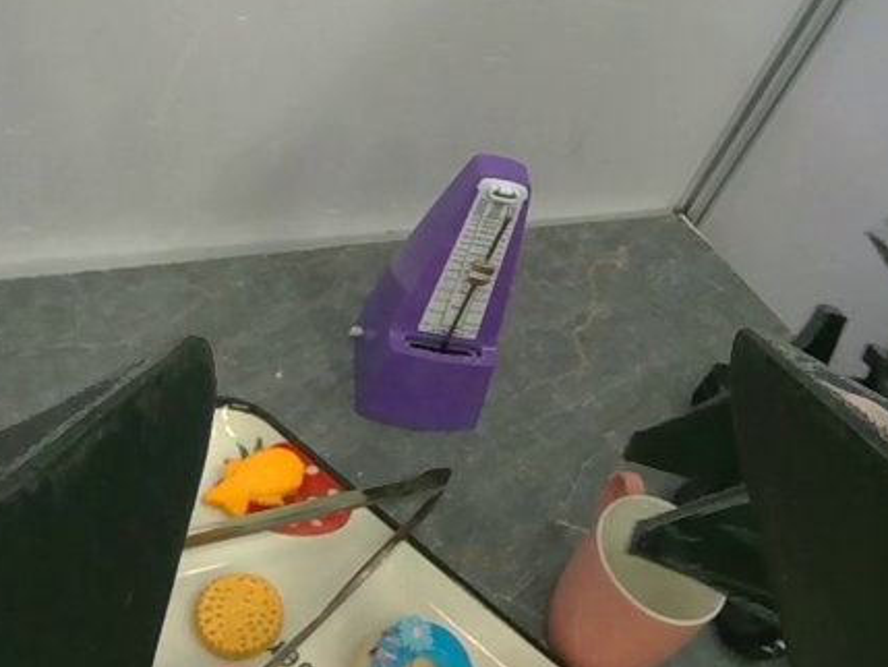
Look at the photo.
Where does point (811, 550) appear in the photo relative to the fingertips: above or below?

In the photo, point (811, 550) is below the fingertips.

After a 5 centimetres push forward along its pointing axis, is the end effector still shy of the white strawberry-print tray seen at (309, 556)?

yes

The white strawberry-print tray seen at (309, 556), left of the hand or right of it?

Should be left.

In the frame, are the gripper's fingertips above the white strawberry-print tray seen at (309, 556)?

Yes.

